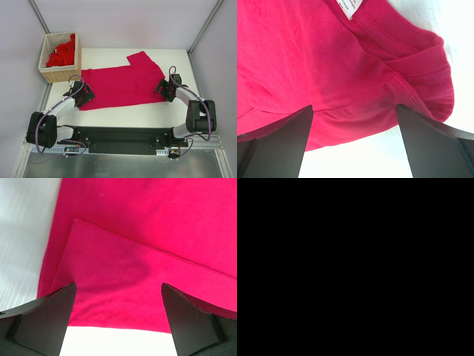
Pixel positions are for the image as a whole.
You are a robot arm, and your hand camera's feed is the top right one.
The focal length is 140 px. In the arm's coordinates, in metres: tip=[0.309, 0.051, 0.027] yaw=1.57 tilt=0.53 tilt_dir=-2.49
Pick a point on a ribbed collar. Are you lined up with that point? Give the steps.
Ribbed collar: at (422, 66)
Spot straight below the gripper: (356, 104)
Gap right in the picture: about 0.057 m
Gap up in the picture: about 0.046 m
Picture right, in the arm's axes = (cos(yaw), sin(yaw)) = (cos(1.57), sin(1.57)) = (0.001, 1.000)
Picture up, in the arm's axes = (-sin(yaw), cos(yaw)) = (-1.000, 0.001)
Move = gap right * picture right + gap up * picture up = 0.057 * (0.001, 1.000) + 0.046 * (-1.000, 0.001) = (-0.046, 0.057) m
Target = tip + move = (0.309, 0.051) + (-0.046, 0.057) = (0.263, 0.108) m
Length of the move = sqrt((-0.046)^2 + 0.057^2) = 0.073 m
Lined up (within 0.02 m)? 0.073 >= 0.02, so no
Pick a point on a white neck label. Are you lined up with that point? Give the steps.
White neck label: at (350, 7)
Spot straight below the gripper: (356, 104)
Gap right in the picture: about -0.006 m
Gap up in the picture: about 0.091 m
Picture right, in the arm's axes = (cos(yaw), sin(yaw)) = (cos(1.57), sin(1.57)) = (0.001, 1.000)
Picture up, in the arm's axes = (-sin(yaw), cos(yaw)) = (-1.000, 0.001)
Move = gap right * picture right + gap up * picture up = -0.006 * (0.001, 1.000) + 0.091 * (-1.000, 0.001) = (-0.091, -0.006) m
Target = tip + move = (0.309, 0.051) + (-0.091, -0.006) = (0.218, 0.045) m
Length of the move = sqrt((-0.091)^2 + (-0.006)^2) = 0.091 m
Lined up (within 0.02 m)? 0.091 >= 0.02, so no
